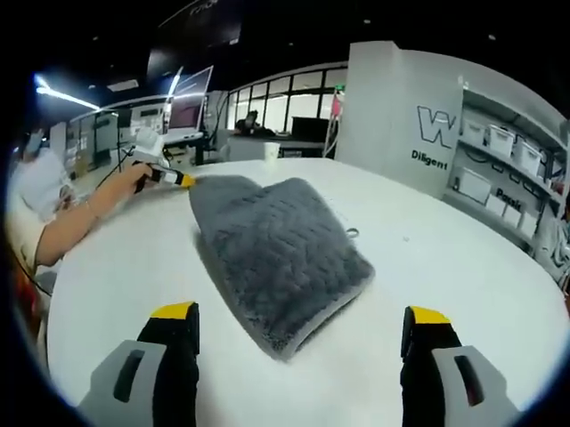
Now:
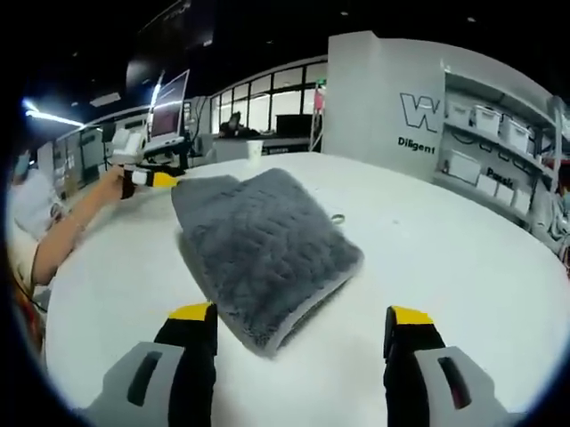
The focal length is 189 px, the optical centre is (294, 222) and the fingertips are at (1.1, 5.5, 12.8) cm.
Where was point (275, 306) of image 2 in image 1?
[293, 315]
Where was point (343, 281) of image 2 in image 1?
[355, 295]
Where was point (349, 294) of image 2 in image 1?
[359, 307]
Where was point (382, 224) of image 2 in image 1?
[393, 240]
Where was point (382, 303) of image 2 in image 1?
[390, 317]
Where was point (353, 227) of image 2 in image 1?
[365, 240]
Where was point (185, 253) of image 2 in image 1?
[202, 253]
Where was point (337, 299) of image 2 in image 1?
[348, 311]
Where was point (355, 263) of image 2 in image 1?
[367, 278]
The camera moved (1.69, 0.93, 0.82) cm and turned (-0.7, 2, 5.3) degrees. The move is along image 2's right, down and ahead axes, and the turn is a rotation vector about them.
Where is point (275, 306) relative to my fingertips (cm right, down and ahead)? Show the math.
Same point in image 1: (293, 315)
Lens distortion: too large to triangulate
Depth by eye ≈ 13.0 cm
Right of the camera ≈ -1.4 cm
Down from the camera ≈ 6.3 cm
From the fingertips = (right, down, depth) - fingertips = (-1.4, 6.3, 13.0) - (1.1, 5.5, 12.8) = (-2.5, 0.8, 0.2) cm
Would the fingertips close on that exact spot? maybe
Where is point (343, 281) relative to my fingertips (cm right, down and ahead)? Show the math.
Same point in image 1: (355, 295)
Lens distortion: too large to triangulate
Depth by eye ≈ 17.6 cm
Right of the camera ≈ 4.8 cm
Down from the camera ≈ 5.8 cm
From the fingertips = (right, down, depth) - fingertips = (4.8, 5.8, 17.6) - (1.1, 5.5, 12.8) = (3.7, 0.3, 4.8) cm
Would the fingertips close on that exact spot? no
